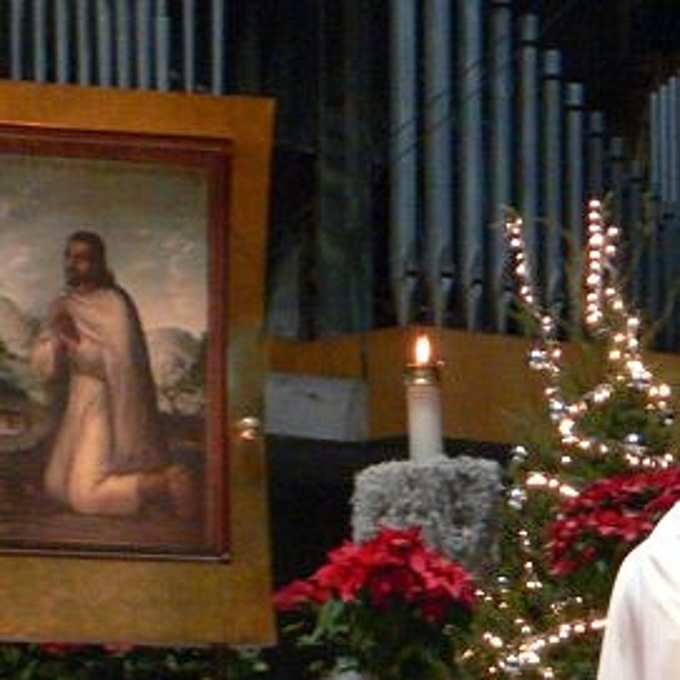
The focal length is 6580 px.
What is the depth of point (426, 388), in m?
15.392
